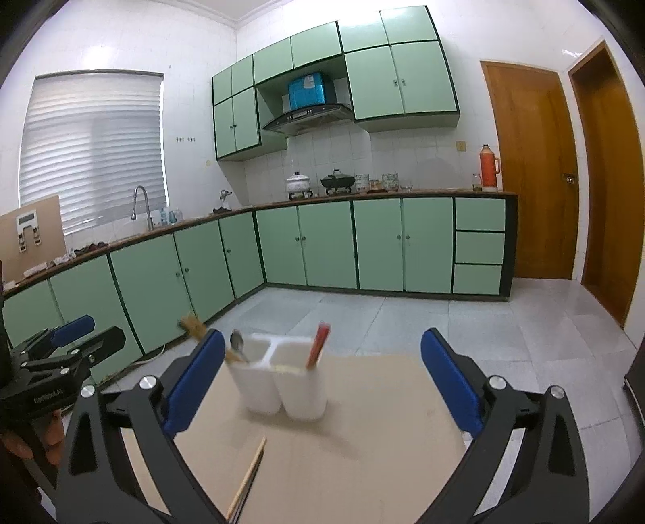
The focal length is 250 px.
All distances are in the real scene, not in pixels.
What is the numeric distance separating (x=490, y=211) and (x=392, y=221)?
699 mm

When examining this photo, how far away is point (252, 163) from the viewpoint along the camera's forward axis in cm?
264.7

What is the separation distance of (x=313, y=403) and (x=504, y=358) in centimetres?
116.7

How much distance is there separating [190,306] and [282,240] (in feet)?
3.192

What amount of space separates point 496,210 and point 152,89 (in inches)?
118.79

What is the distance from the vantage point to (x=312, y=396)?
1.077 ft

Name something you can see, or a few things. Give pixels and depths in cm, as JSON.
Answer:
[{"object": "spoon", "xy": [238, 345], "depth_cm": 37.6}, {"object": "white two-compartment holder", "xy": [281, 390], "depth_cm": 33.0}, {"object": "tan table", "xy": [383, 423], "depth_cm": 31.8}]

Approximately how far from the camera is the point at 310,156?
2.327 metres

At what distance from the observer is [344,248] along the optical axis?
1.900 meters

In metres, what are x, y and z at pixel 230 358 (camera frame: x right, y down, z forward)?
(-0.138, 0.140, 0.329)

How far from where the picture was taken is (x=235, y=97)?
1972 mm

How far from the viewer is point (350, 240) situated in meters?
1.854

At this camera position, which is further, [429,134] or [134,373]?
[429,134]

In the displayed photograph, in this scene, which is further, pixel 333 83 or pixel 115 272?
pixel 333 83

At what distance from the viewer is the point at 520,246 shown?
1707 mm

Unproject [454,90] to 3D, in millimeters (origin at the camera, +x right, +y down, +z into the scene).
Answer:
(910, -1215, 1230)

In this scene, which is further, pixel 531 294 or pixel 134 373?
pixel 531 294

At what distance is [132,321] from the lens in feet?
3.792
